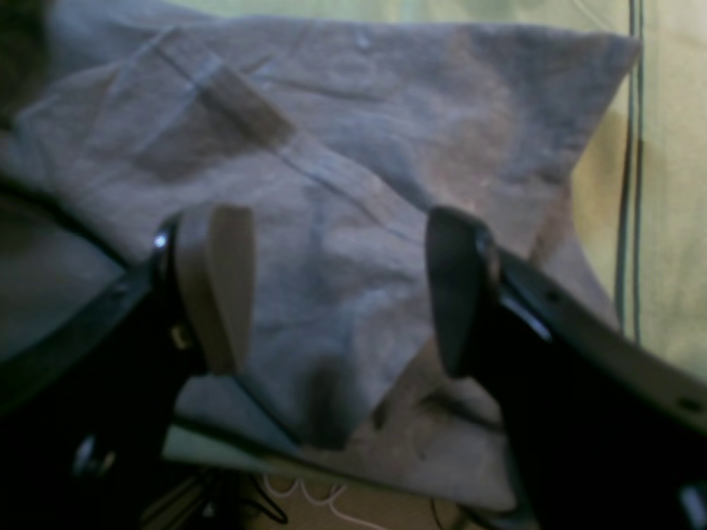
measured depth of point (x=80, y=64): 19.1cm
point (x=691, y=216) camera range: 20.3cm
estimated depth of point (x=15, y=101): 18.5cm
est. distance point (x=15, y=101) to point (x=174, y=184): 9.6cm
